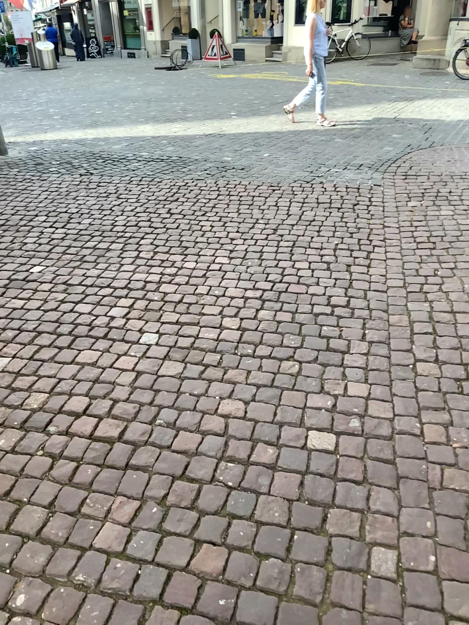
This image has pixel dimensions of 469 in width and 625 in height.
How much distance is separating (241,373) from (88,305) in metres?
1.12

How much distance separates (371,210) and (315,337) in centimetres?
206

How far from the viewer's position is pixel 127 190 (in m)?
4.94

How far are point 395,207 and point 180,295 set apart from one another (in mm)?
2229

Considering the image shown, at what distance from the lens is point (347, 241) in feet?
12.2

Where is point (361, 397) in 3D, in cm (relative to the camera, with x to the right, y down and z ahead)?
(55, 40, 220)

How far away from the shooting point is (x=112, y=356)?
252 cm

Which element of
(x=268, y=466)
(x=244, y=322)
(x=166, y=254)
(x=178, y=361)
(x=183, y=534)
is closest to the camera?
(x=183, y=534)

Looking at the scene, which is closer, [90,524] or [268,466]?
[90,524]

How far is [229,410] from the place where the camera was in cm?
216

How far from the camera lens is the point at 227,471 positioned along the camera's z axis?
6.12ft

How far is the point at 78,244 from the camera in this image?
381cm

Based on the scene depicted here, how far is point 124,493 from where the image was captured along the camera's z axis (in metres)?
1.79

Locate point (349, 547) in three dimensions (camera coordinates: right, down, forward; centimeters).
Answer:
(36, 74, 159)

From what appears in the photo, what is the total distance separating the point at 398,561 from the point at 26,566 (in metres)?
1.12

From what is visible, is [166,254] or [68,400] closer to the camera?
[68,400]

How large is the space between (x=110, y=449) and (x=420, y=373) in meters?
1.38

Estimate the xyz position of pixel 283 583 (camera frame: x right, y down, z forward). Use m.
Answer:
(0.15, 0.81, 1.50)

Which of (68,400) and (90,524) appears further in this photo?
(68,400)

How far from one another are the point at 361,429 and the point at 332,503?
0.39 meters

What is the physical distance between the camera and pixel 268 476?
1838mm

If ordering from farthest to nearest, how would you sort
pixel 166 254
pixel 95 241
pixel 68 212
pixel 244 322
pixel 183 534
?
pixel 68 212
pixel 95 241
pixel 166 254
pixel 244 322
pixel 183 534

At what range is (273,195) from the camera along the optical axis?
4.75m
